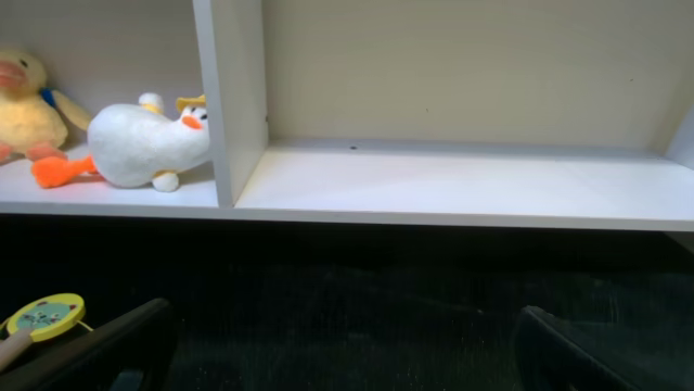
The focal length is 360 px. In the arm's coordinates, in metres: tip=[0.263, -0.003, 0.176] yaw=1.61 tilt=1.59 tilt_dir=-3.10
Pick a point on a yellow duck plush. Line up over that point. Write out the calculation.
Yellow duck plush: pixel (33, 125)
Where the gripper would land: below the image
Error right in the image ≈ -0.340 m
Error up in the image ≈ 0.293 m
Image right, in the arm's axes = (cos(yaw), sin(yaw)) = (cos(1.61), sin(1.61)) = (-0.039, 0.999)
Image up, in the arm's axes = (-sin(yaw), cos(yaw)) = (-0.999, -0.039)
Move = error right × image right + error up × image up = -0.340 × (-0.039, 0.999) + 0.293 × (-0.999, -0.039) = (-0.279, -0.351) m
New position = tip + move = (0.263, -0.003) + (-0.279, -0.351) = (-0.016, -0.354) m
Distance to move = √((-0.279)² + (-0.351)²) = 0.448 m
Lined up already (within 0.02 m)? 0.448 ≥ 0.02, so no
